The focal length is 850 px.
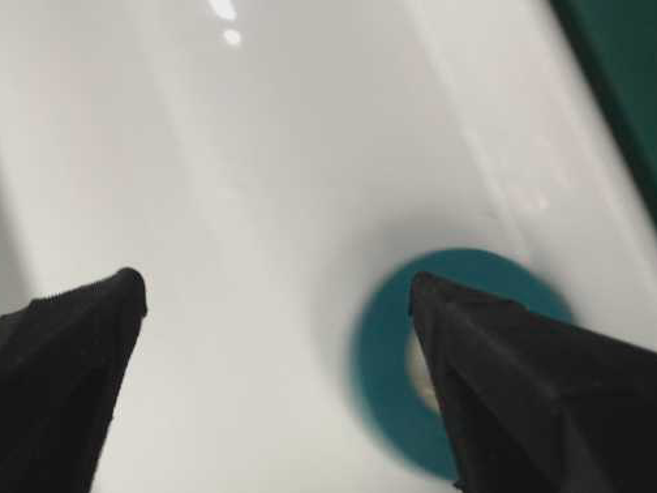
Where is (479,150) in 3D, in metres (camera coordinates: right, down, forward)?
(0.052, -0.033, 0.297)

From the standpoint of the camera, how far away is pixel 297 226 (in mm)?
285

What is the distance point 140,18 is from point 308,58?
2.39 inches

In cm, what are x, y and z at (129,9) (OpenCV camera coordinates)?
(-7.0, -8.4, 29.8)

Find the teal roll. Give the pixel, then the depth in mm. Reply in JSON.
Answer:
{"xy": [391, 355], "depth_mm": 260}

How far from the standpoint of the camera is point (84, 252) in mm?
272

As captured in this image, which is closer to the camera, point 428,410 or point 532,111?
point 428,410

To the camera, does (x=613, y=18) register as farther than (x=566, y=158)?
Yes

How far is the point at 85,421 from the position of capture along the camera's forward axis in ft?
0.413

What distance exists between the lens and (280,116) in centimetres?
29.4

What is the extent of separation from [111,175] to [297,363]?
88 mm

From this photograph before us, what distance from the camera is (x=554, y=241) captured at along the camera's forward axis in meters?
0.284

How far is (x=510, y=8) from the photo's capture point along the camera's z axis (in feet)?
0.912

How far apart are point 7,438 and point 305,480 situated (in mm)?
179

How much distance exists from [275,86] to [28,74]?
8.5 centimetres

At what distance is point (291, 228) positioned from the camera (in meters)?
0.284

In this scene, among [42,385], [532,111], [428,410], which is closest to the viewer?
[42,385]

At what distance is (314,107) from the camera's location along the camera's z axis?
29.7cm
